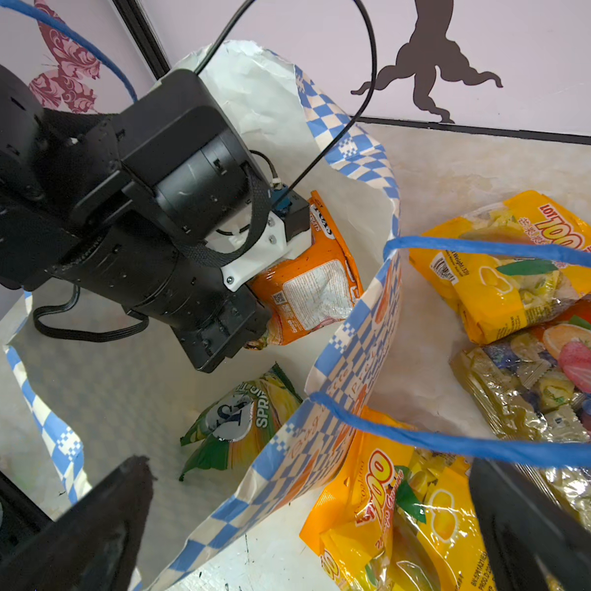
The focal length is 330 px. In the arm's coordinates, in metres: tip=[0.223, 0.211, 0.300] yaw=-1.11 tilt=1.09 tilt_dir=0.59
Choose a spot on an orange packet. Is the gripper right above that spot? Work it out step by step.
Orange packet: pixel (308, 288)
Spot straight below the gripper: (369, 506)
Error right in the image ≈ -0.035 m
Error up in the image ≈ 0.166 m
Image right, in the arm's axes = (cos(yaw), sin(yaw)) = (cos(-1.11), sin(-1.11)) = (0.445, -0.896)
Image up, in the arm's axes = (-sin(yaw), cos(yaw)) = (0.896, 0.445)
Move = error right * image right + error up * image up = -0.035 * (0.445, -0.896) + 0.166 * (0.896, 0.445) = (0.133, 0.105) m
Goal = tip + move = (0.223, 0.211) + (0.133, 0.105) = (0.356, 0.316) m
Length of the move = sqrt(0.133^2 + 0.105^2) = 0.169 m
Lined up (within 0.02 m)? 0.169 >= 0.02, so no
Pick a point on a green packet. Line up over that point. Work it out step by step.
Green packet: pixel (239, 423)
Spot straight below the gripper: (369, 506)
Error right in the image ≈ -0.101 m
Error up in the image ≈ 0.056 m
Image right, in the arm's axes = (cos(yaw), sin(yaw)) = (cos(-1.11), sin(-1.11)) = (0.445, -0.896)
Image up, in the arm's axes = (-sin(yaw), cos(yaw)) = (0.896, 0.445)
Move = error right * image right + error up * image up = -0.101 * (0.445, -0.896) + 0.056 * (0.896, 0.445) = (0.005, 0.115) m
Goal = tip + move = (0.223, 0.211) + (0.005, 0.115) = (0.228, 0.326) m
Length of the move = sqrt(0.005^2 + 0.115^2) = 0.115 m
Already lined up (within 0.02 m)? 0.115 >= 0.02, so no
